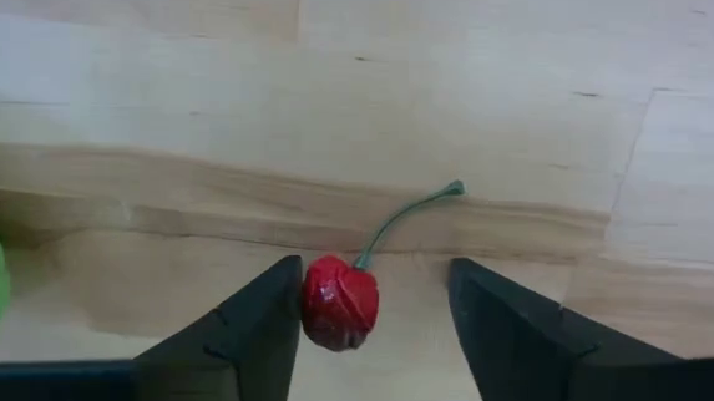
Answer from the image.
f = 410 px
<question>Depth reading at point x=557, y=30? (in cm) Digits only.</question>
<answer>8.9</answer>
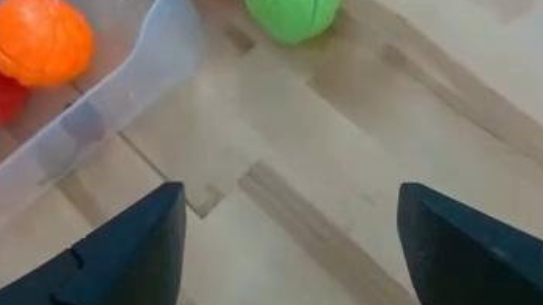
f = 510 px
<question>Depth reading at point x=227, y=297? (in cm) Digits only.</question>
<answer>24.9</answer>
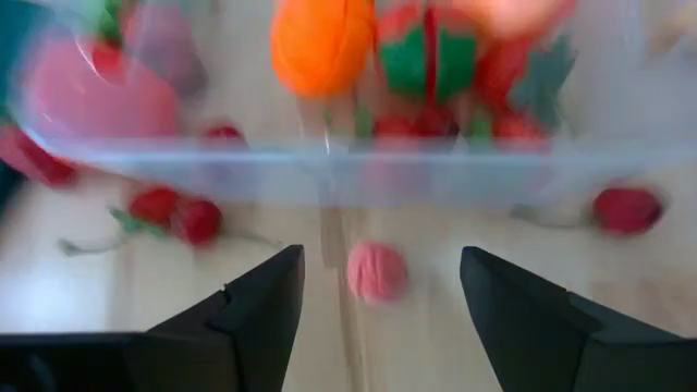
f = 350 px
<question>Depth reading at point x=518, y=72? (in cm) Digits only.</question>
<answer>13.7</answer>
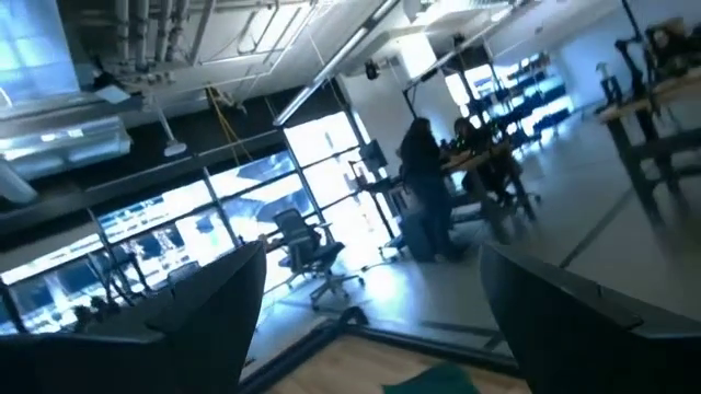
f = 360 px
<question>Depth reading at point x=325, y=38? (in cm) Digits only.</question>
<answer>398.3</answer>
